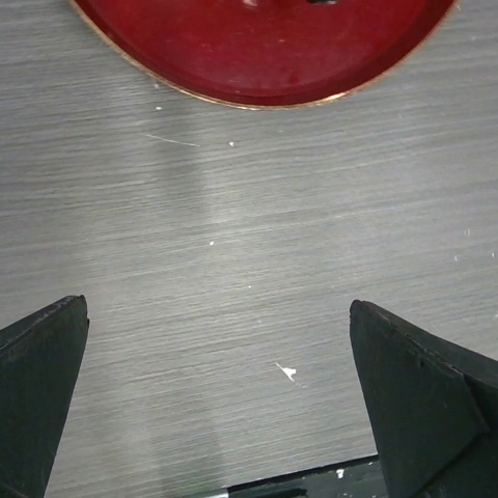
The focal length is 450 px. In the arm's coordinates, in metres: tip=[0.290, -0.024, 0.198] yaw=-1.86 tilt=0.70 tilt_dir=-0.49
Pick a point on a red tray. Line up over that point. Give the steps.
Red tray: pixel (245, 52)
Where the gripper would land: (180, 229)
Offset right in the picture ≈ 0.045 m
Offset up in the picture ≈ 0.121 m
Picture right, in the arm's axes = (cos(yaw), sin(yaw)) = (cos(-1.86), sin(-1.86)) = (-0.285, -0.958)
Picture up, in the arm's axes = (-sin(yaw), cos(yaw)) = (0.958, -0.285)
Move = offset right × picture right + offset up × picture up = 0.045 × (-0.285, -0.958) + 0.121 × (0.958, -0.285) = (0.103, -0.078) m
Target = tip + move = (0.290, -0.024) + (0.103, -0.078) = (0.393, -0.102) m
Length of the move = √(0.103² + (-0.078)²) = 0.129 m
Lined up before moving (within 0.02 m)? 0.129 ≥ 0.02, so no
